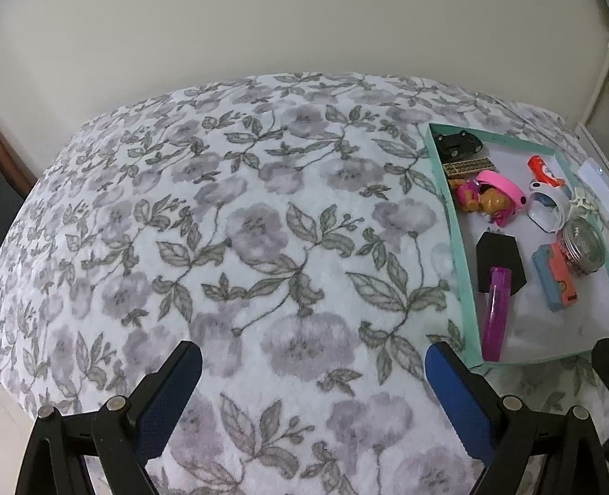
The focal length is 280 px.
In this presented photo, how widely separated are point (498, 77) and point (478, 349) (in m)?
0.540

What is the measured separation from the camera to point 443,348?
98 millimetres

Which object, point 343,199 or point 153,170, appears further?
point 153,170

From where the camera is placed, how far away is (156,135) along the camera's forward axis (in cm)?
42.9

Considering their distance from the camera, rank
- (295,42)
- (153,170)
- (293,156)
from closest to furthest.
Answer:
(293,156) → (153,170) → (295,42)

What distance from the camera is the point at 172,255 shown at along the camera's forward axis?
11.04 inches

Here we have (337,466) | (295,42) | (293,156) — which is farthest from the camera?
(295,42)

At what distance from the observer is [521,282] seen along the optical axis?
0.624 feet

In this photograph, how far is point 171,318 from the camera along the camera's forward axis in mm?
241

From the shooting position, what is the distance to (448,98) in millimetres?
395

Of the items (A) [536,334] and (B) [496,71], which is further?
(B) [496,71]

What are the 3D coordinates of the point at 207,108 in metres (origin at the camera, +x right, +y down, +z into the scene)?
(-0.175, -0.253, 0.446)

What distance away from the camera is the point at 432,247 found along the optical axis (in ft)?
0.822

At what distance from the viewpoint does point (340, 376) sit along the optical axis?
0.656 ft

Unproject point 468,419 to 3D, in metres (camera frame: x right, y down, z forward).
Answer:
(0.052, 0.054, 0.066)

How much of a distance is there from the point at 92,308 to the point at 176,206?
16.1 centimetres

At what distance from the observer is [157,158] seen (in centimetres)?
38.3

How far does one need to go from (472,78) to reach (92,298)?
71.7 centimetres

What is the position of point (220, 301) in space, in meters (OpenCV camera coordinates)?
(-0.076, 0.049, 0.245)

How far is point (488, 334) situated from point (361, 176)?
21.1cm

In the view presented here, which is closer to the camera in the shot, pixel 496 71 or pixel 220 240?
pixel 220 240

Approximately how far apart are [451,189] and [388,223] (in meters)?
0.078

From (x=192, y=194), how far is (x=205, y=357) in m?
0.199
